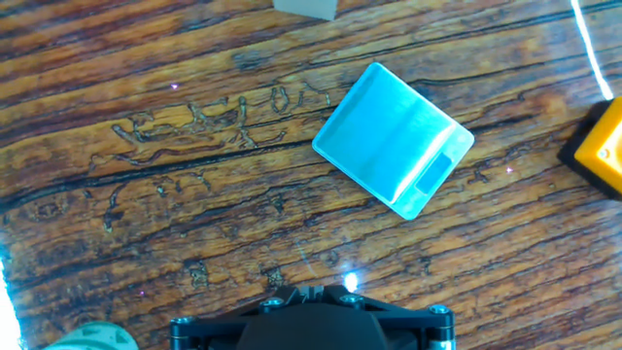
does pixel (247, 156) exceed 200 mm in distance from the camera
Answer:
yes
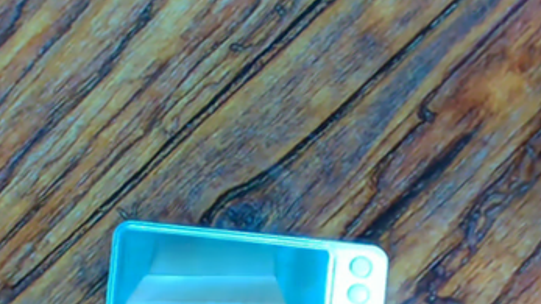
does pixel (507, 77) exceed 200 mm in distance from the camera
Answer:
yes
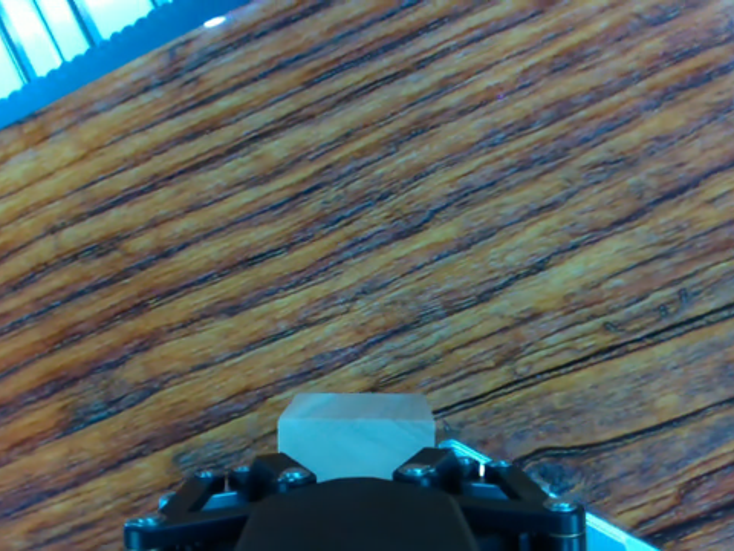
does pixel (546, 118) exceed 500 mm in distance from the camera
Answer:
no
